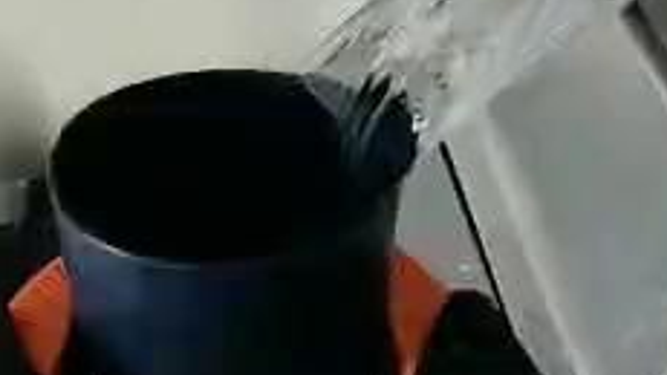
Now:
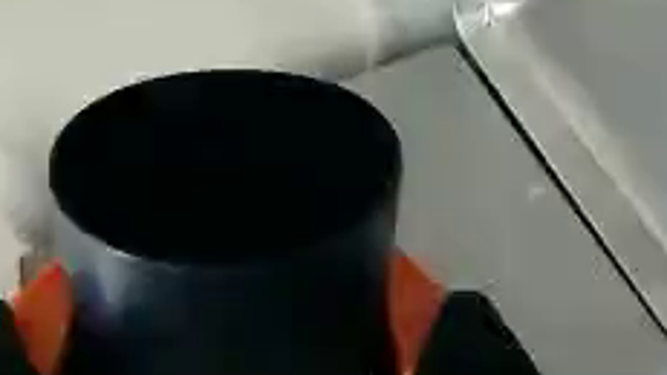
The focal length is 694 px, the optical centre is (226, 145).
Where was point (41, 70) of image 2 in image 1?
[24, 10]
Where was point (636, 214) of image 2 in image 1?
[548, 314]
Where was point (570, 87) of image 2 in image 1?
[520, 181]
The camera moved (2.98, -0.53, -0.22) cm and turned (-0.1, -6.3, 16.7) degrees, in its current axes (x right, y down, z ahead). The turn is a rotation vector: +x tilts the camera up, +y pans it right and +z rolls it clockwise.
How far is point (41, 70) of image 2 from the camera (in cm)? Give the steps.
In image 1: (24, 10)
Lens distortion: small
Corrected for the turn = (24, 10) rotated by (0.1, 6.3, -16.7) degrees = (74, 64)
Shift in x = 74 - 41 = 33 px
Pixels from centre = 74 - 226 = -152 px
Depth = (focal length * move right - pixels from centre * move ahead) / shift = (694 * 2.98 - (-152) * (-0.22)) / 33 = (2068.12 - 33.44) / 33 = 2034.68 / 33 = 61.7 cm
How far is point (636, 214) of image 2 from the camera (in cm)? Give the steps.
In image 1: (548, 314)
Lens distortion: small
Corrected for the turn = (548, 314) rotated by (0.1, 6.3, -16.7) degrees = (683, 206)
Shift in x = 683 - 636 = 47 px
Pixels from centre = 683 - 226 = 457 px
Depth = (focal length * move right - pixels from centre * move ahead) / shift = (694 * 2.98 - 457 * (-0.22)) / 47 = (2068.12 - (-100.54)) / 47 = 2168.66 / 47 = 46.1 cm
